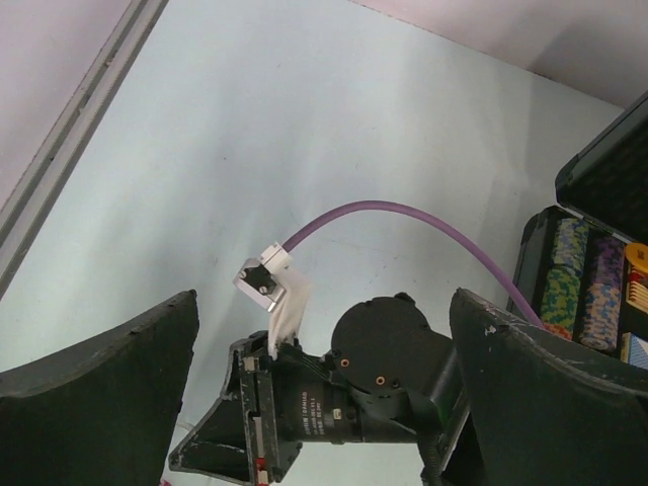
Question: what depth is the point at (250, 423) at
Use a full sentence.
Answer: The distance from the camera to the point at (250, 423) comes out to 29.9 centimeters.

Question: Which has the larger depth value, the point at (382, 201) or the point at (105, 306)? Use a full sentence.
Answer: Looking at the point at (382, 201) and the point at (105, 306), the one further back is the point at (382, 201).

Question: Estimate, in the real 3D scene, the distance from the point at (250, 423) to the point at (105, 306). Use a full sentence.
Answer: The point at (250, 423) and the point at (105, 306) sit about 20.8 centimeters from each other.

Question: What's the range from the camera to the point at (643, 267)? Use a full sentence.
Answer: The distance from the camera to the point at (643, 267) is 50.8 centimeters.

